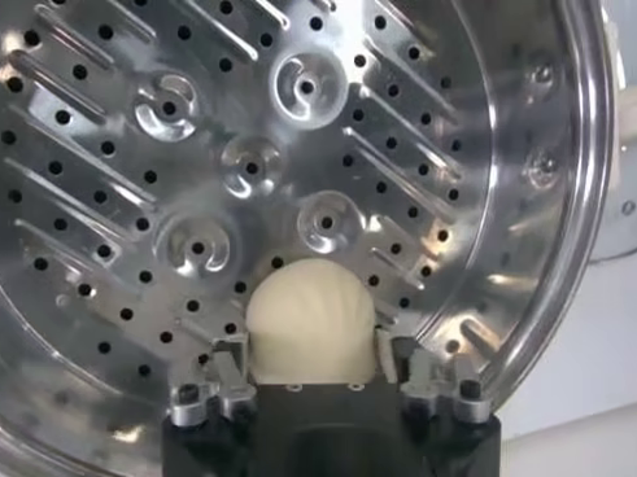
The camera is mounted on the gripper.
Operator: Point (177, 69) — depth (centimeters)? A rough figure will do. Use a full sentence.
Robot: From the lens, point (177, 69) is about 21 centimeters away.
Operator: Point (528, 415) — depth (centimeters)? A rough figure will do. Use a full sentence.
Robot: From the lens, point (528, 415) is about 48 centimeters away.
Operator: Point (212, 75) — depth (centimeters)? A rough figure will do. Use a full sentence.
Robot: From the lens, point (212, 75) is about 22 centimeters away.
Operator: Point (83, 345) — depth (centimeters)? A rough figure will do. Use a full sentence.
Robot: From the lens, point (83, 345) is about 22 centimeters away.
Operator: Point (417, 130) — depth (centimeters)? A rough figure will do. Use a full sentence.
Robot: From the lens, point (417, 130) is about 25 centimeters away.
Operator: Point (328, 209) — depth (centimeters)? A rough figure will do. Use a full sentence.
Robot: From the lens, point (328, 209) is about 24 centimeters away.
